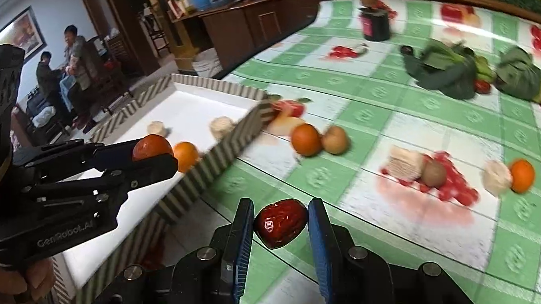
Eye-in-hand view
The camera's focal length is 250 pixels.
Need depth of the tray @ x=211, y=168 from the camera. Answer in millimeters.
Roughly 239mm from the viewpoint.
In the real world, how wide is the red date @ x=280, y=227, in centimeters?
Best guess: 2.7cm.
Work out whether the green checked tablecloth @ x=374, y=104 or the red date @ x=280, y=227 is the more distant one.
the green checked tablecloth
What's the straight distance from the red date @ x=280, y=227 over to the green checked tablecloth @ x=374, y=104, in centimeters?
Estimated: 21.9cm.
